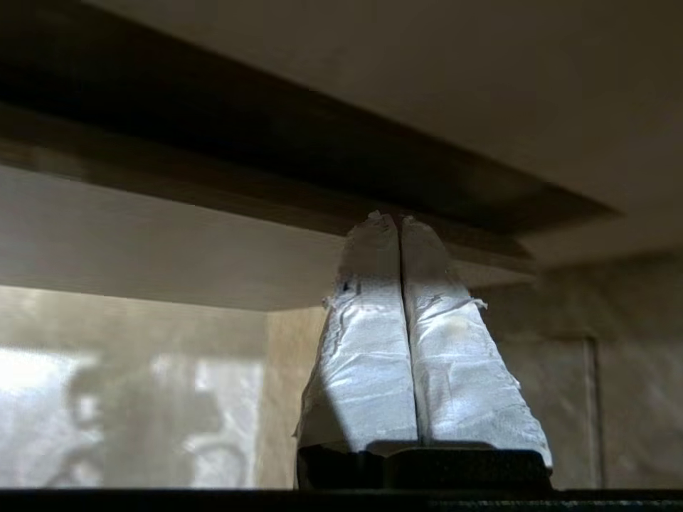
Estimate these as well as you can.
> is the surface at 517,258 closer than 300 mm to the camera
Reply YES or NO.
YES
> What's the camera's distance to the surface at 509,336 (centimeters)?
Approximately 25.3 cm.
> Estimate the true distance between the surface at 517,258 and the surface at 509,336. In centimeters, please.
Just about 9.0 cm.
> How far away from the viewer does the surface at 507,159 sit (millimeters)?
It's roughly 116 mm from the lens.
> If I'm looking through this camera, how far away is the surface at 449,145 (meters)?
Depth: 0.112 m.
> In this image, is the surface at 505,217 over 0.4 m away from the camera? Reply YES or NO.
NO
